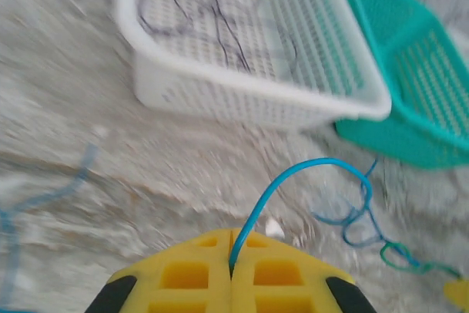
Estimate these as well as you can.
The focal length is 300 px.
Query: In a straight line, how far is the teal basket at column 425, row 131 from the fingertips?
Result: approximately 0.317 metres
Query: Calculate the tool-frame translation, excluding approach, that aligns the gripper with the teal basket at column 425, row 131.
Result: 0.212 metres right, 0.067 metres down
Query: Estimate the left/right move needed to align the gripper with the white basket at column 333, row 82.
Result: 0.117 metres right
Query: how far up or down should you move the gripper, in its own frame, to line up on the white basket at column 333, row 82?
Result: 0.025 metres down
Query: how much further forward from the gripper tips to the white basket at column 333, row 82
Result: approximately 0.267 metres
